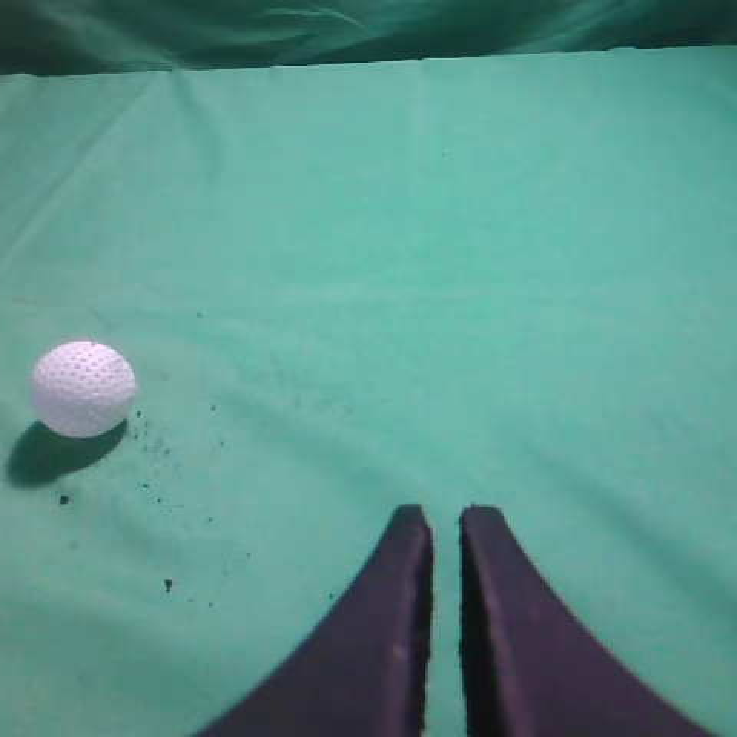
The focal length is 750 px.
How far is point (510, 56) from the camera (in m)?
0.625
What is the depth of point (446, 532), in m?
0.266
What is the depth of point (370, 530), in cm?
26.9
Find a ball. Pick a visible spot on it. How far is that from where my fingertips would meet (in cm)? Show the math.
Where the fingertips would meet: pixel (438, 498), depth ≈ 12.1 cm
Ball: pixel (83, 387), depth ≈ 29.3 cm
Forward = object depth − fingertip depth = 29.3 − 12.1 = 17.2 cm
Right of the fingertips ≈ -13.9 cm
Down from the fingertips ≈ -0.7 cm
Straight-line distance = √(forward² + right² + down²) = √(17.2² + (-13.9)² + (-0.7)²) = 22.1 cm
